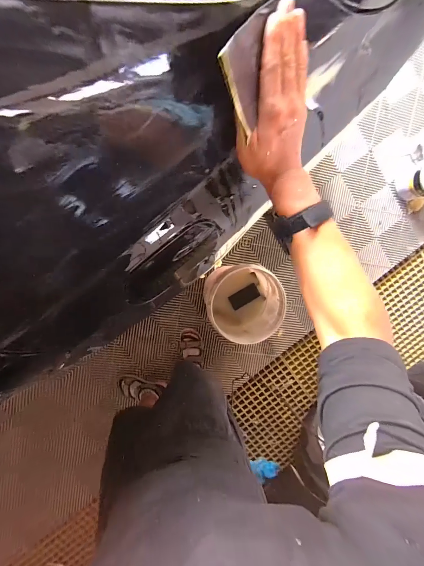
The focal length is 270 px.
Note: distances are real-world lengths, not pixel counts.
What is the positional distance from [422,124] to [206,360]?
1.593 metres

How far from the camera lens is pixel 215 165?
33.9 cm

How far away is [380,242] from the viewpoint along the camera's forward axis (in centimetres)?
137.1

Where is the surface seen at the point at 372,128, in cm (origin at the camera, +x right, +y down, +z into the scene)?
(74.3, -71.7, 127.0)

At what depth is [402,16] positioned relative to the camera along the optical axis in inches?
14.50

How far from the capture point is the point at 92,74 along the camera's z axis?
0.640 ft

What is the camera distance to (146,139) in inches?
9.96

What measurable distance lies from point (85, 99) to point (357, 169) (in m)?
1.417

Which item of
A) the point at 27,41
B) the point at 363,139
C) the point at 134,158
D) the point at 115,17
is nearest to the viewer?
the point at 27,41

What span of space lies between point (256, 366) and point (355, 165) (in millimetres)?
1078

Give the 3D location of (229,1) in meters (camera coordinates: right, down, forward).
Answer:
(0.015, -0.241, 0.235)

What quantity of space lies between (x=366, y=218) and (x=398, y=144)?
1.226 ft

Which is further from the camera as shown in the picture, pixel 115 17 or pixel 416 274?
pixel 416 274

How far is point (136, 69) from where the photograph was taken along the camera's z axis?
0.211m

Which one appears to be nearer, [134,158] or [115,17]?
[115,17]

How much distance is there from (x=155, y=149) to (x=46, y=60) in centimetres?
10.4

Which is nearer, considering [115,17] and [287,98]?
[115,17]

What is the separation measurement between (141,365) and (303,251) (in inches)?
44.08

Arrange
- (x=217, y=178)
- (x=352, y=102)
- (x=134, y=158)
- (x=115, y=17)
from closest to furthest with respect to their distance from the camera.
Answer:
(x=115, y=17), (x=134, y=158), (x=217, y=178), (x=352, y=102)

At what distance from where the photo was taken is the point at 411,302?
0.429 metres

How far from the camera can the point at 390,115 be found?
4.152 ft

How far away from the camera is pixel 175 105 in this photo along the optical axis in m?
0.248

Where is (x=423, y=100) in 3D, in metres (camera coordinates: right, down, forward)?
(1.003, -0.866, 1.300)
